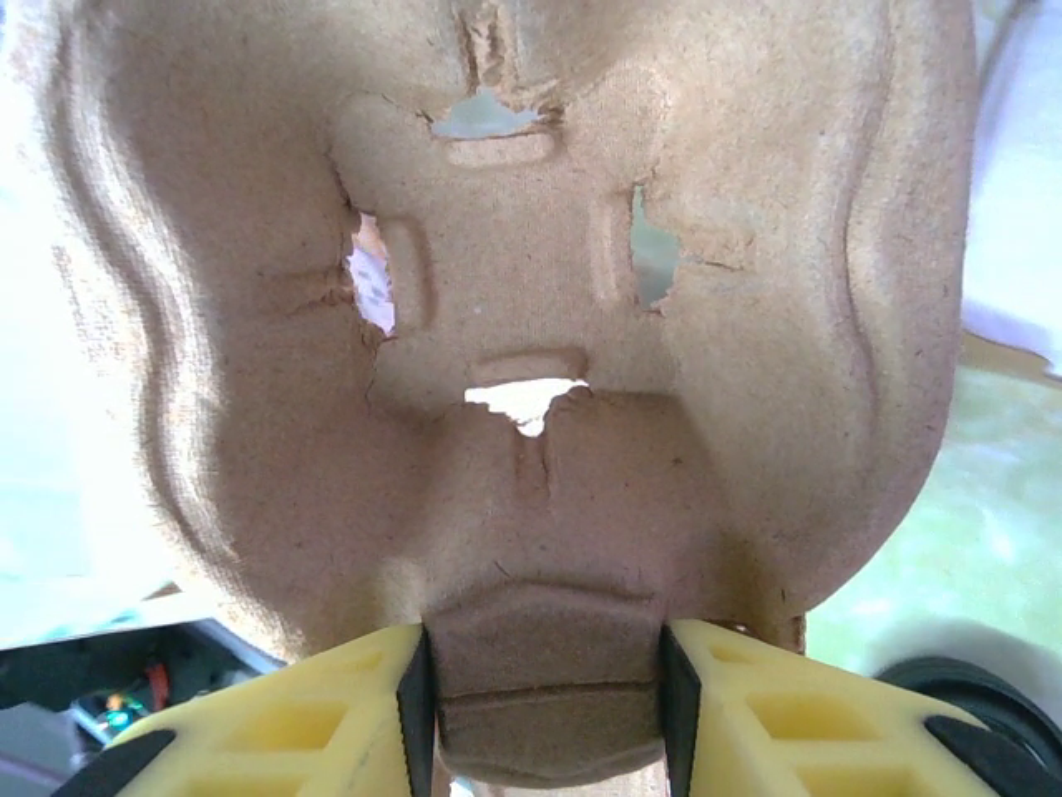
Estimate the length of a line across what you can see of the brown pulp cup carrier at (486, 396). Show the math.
Real span: about 10.1 cm
Opposite edges: (107, 396), (949, 396)
Span in pixels = 949 - 107 = 842 px
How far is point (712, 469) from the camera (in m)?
0.099
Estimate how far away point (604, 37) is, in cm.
8.2
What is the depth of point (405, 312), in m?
0.103
